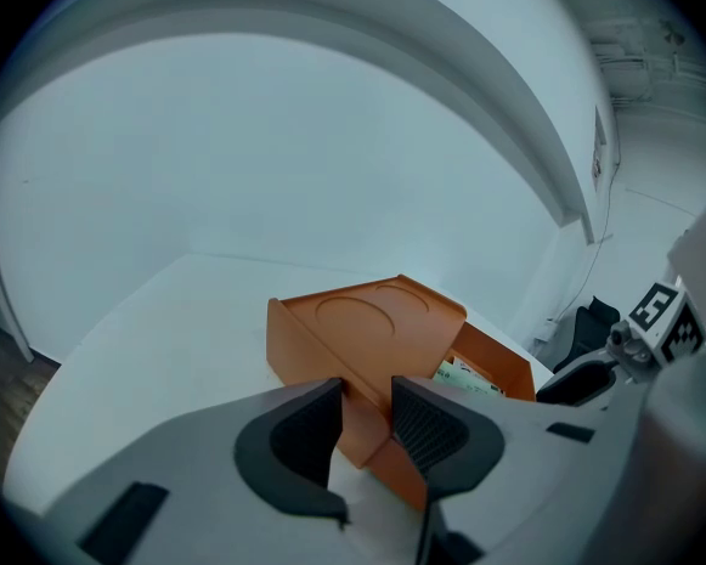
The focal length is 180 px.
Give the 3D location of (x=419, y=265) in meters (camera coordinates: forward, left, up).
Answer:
(0.594, -0.225, 0.059)

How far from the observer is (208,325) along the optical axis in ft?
0.696

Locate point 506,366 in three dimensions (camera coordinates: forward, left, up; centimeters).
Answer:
(21.3, -23.5, -12.9)

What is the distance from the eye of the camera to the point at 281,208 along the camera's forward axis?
0.413 metres

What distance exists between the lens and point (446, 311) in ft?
0.782

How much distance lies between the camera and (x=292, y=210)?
0.423 meters

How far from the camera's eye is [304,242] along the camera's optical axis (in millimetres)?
462

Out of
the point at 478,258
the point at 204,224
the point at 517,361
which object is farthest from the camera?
the point at 478,258

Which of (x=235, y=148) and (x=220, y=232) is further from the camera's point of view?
(x=220, y=232)

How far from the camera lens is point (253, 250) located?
0.432 meters

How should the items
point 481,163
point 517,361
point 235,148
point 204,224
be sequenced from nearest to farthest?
point 517,361 → point 235,148 → point 204,224 → point 481,163

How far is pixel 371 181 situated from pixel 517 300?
3.951 ft

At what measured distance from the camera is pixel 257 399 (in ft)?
0.246

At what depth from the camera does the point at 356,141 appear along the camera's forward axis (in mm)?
392

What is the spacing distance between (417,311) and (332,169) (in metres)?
0.389

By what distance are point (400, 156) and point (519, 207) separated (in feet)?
2.196

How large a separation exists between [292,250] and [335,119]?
343 mm

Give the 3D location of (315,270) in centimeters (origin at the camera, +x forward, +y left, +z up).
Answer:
(47.9, 9.9, 3.2)

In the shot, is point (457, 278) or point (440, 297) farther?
point (457, 278)

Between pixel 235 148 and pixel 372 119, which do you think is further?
pixel 372 119

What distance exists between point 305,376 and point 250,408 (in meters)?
0.083

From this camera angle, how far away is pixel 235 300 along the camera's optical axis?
10.90 inches

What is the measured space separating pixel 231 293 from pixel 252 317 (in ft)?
0.254
